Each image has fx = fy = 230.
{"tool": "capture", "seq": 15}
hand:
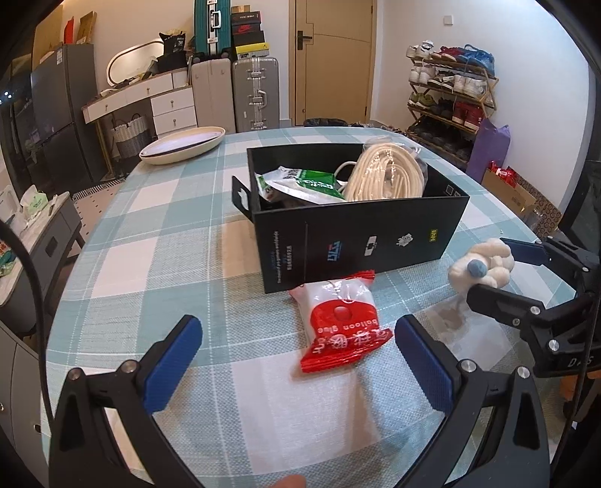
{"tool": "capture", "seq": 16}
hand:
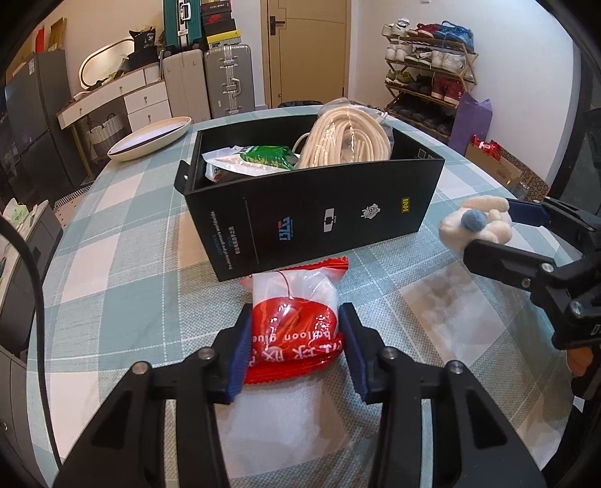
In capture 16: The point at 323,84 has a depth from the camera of one hundred ninety-nine centimetres.
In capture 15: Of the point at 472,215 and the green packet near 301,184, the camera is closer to the green packet near 301,184.
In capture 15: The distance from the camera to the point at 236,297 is seventeen centimetres.
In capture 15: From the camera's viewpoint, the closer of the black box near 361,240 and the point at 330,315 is the point at 330,315.
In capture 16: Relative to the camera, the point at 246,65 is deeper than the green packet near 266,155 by one hundred eleven centimetres.
